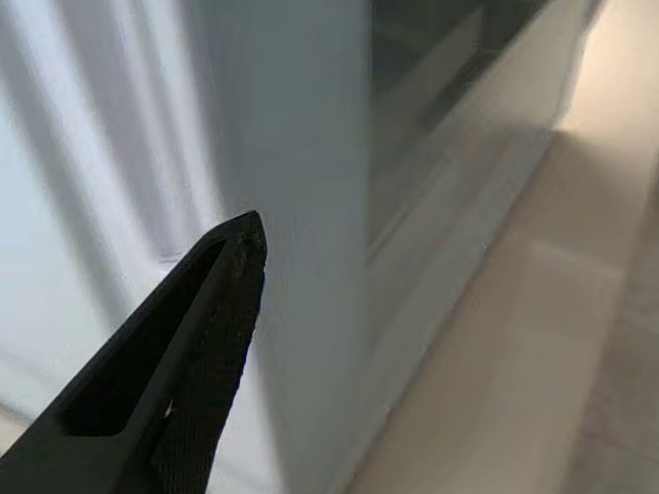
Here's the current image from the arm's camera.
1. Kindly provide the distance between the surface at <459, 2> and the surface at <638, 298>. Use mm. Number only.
1497
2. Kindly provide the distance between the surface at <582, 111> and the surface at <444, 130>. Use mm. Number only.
333
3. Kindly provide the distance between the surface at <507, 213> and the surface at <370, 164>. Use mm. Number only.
264
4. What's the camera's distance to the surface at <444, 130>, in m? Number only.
0.261
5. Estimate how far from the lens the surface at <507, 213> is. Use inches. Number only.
17.5
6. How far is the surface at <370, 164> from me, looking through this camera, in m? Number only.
0.205
